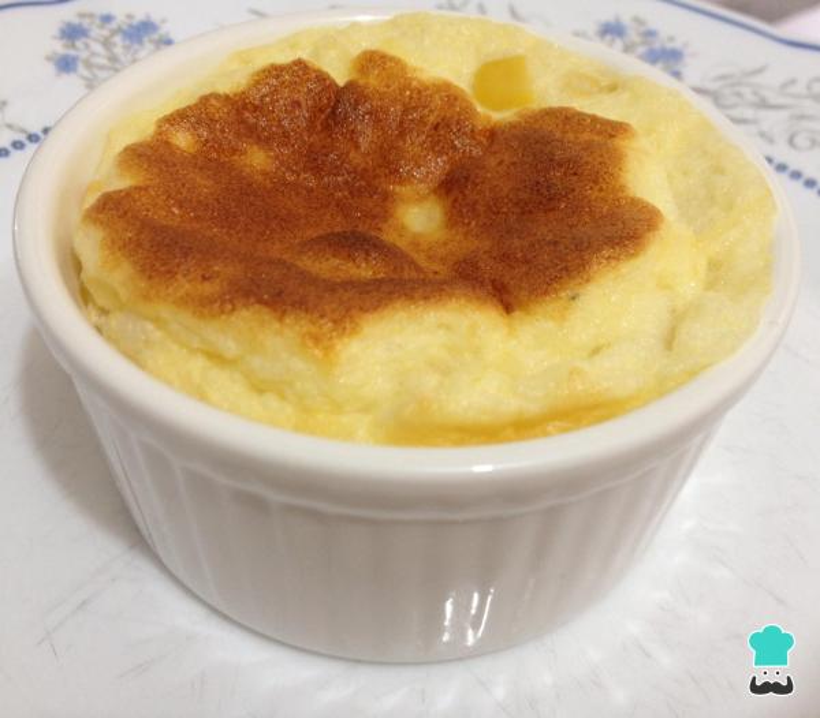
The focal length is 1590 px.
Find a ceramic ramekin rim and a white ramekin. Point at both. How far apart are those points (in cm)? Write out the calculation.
Ceramic ramekin rim: pixel (358, 456), depth ≈ 17.3 cm
White ramekin: pixel (353, 497), depth ≈ 17.5 cm
Difference in the image plane ≈ 0.5 cm
Depth difference = 17.5 - 17.3 = 0.2 cm
Straight-line distance = √(difference in the image plane² + depth difference²) = √(0.5² + 0.2²) = 0.5 cm
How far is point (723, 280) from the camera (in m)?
0.201
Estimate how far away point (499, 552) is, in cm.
18.7
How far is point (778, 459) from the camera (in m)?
0.231
